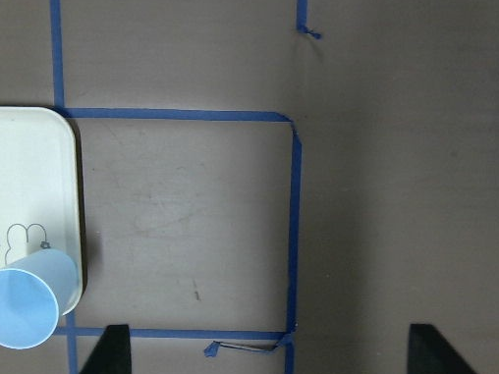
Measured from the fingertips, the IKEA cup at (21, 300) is 38.7 centimetres away.
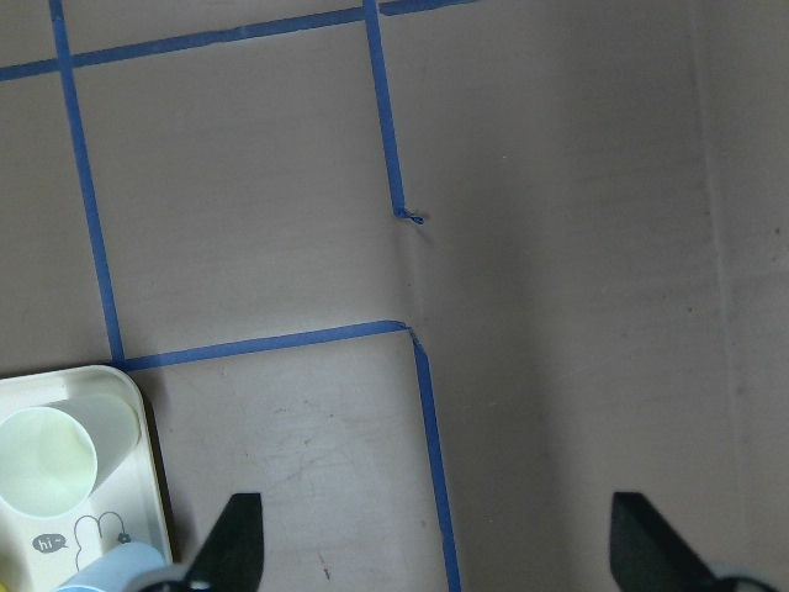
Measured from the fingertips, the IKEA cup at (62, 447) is 42.4 centimetres away.
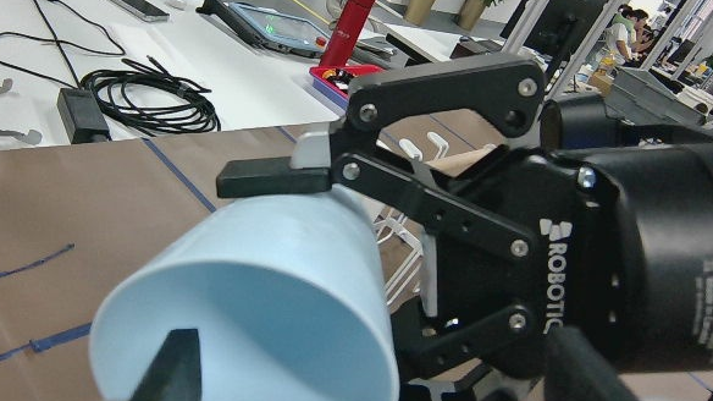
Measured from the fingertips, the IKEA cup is 2.4 centimetres away.
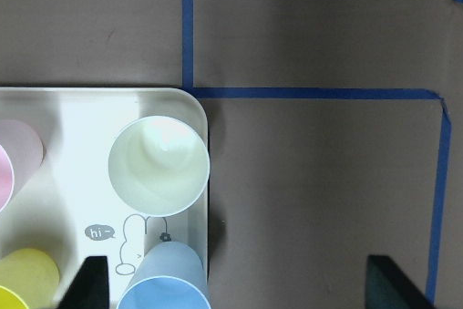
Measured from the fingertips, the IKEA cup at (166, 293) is 27.9 centimetres away.
